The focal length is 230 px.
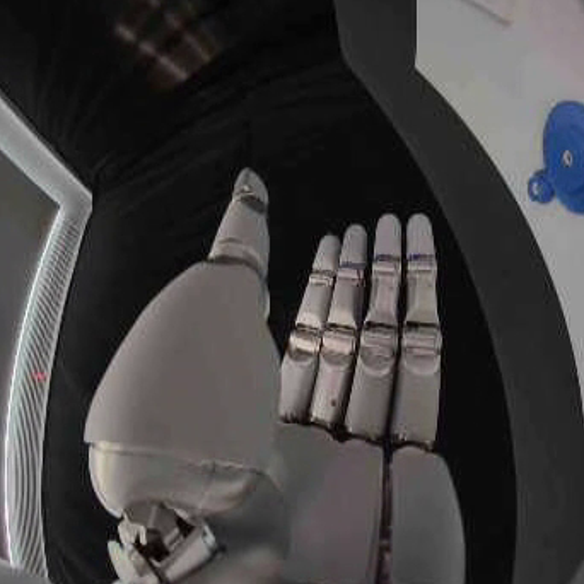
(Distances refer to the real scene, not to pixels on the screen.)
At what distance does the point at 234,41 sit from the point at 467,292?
3.824ft

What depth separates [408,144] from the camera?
385 millimetres

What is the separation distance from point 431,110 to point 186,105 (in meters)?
1.166

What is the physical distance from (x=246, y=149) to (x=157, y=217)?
47.1 centimetres

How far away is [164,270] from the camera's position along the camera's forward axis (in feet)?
2.710

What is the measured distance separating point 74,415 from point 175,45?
150.9 centimetres

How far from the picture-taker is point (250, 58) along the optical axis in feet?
2.884

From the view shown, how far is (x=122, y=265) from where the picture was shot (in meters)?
0.909

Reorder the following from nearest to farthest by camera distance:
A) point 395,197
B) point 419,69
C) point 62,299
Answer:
point 419,69 < point 395,197 < point 62,299

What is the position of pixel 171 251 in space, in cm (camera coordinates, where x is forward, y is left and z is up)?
(84.2, 47.7, 12.9)

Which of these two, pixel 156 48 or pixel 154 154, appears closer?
pixel 156 48

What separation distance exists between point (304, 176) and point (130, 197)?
968mm

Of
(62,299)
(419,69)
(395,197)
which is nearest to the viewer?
(419,69)

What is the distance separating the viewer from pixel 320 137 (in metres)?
0.814

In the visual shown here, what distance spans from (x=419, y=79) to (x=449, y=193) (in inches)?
5.78

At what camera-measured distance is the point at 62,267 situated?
0.983 metres

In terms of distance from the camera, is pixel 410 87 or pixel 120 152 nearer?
pixel 410 87

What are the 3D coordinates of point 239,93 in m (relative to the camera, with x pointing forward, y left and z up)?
(1.000, 0.241, 0.813)

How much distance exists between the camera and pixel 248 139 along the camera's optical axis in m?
0.902

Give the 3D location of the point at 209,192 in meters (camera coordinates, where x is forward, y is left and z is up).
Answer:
(0.875, 0.331, 0.328)

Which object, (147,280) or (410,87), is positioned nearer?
(410,87)

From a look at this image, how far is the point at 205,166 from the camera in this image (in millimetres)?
926

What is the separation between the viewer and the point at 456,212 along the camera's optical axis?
0.302m
